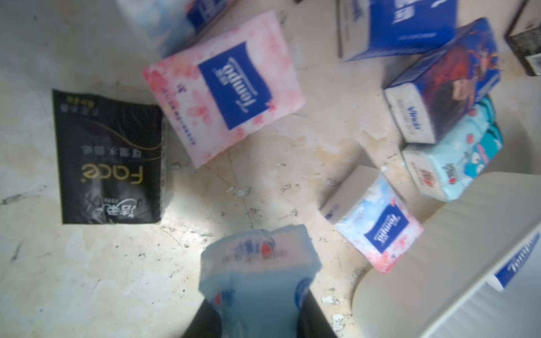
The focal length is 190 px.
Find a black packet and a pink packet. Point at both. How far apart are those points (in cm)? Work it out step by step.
Black packet: at (110, 133), depth ~ 9.2 cm
Pink packet: at (224, 87), depth ~ 9.5 cm
Gap in the image plane ~ 5.9 cm
Depth gap = 9.5 - 9.2 = 0.3 cm
Total distance = sqrt(gap in the image plane**2 + depth gap**2) = sqrt(5.9**2 + 0.3**2) = 5.9 cm
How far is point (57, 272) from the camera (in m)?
0.119
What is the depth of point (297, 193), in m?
0.154
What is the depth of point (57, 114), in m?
0.086
